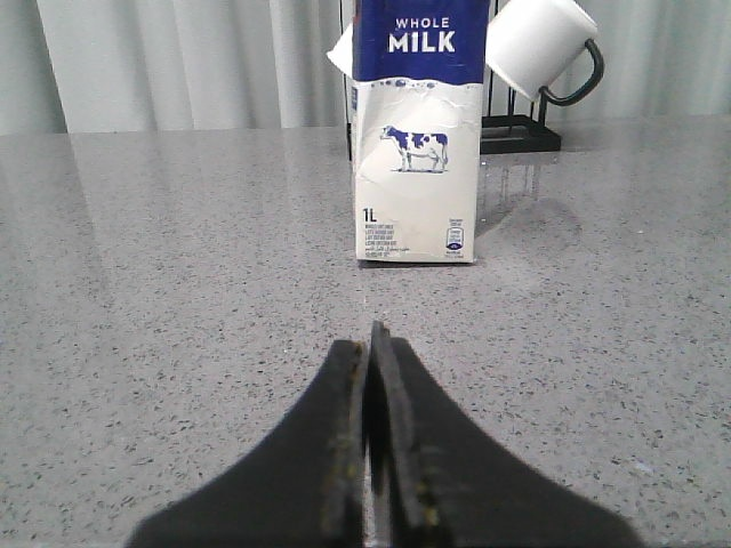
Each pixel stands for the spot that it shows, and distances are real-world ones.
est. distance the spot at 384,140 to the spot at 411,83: 3.5 cm
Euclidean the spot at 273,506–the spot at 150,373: 22.6 cm
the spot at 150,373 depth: 26.5 cm
